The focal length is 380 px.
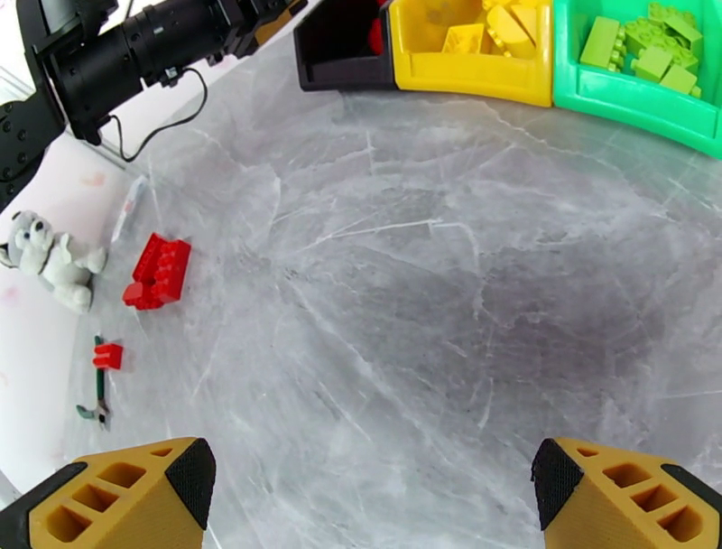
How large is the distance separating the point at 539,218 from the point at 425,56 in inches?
5.41

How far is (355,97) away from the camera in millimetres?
329

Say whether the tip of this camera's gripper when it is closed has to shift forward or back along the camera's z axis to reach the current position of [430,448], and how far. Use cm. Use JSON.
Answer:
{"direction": "forward", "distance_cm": 9.7}

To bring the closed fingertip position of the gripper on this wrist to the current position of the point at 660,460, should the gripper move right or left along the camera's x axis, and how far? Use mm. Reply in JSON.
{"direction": "right", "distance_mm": 69}

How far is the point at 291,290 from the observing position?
0.913ft

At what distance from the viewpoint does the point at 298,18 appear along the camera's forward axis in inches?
18.34

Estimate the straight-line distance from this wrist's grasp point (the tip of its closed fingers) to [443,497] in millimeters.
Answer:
111

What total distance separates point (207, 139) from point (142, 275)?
21.5 centimetres

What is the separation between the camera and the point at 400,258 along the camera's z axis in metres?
0.240

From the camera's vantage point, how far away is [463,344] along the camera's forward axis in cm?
19.9

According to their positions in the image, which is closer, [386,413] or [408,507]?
[408,507]

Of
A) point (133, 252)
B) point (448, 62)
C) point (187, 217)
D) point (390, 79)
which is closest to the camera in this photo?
point (448, 62)

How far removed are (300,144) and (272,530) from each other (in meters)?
0.327

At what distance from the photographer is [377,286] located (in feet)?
0.790

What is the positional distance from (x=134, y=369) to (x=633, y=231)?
485 millimetres

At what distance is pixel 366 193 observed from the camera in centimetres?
27.5

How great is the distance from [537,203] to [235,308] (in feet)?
0.799

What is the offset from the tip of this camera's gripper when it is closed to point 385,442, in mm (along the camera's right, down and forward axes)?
(6, 44, 110)

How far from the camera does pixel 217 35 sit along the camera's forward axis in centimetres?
18.9

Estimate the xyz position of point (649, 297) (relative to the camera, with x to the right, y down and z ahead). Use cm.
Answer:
(14.2, 1.1, 15.3)

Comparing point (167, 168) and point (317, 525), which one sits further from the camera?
point (167, 168)

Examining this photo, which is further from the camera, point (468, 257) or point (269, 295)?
point (269, 295)

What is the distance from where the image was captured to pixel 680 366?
133 mm

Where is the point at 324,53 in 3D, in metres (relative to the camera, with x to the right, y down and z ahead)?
(-0.045, -0.218, 0.324)

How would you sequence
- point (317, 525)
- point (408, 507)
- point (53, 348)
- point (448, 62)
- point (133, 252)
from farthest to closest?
1. point (53, 348)
2. point (133, 252)
3. point (448, 62)
4. point (317, 525)
5. point (408, 507)

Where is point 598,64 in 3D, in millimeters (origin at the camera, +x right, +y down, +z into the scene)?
(140, -130, 172)

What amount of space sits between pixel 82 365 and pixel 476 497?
632 mm
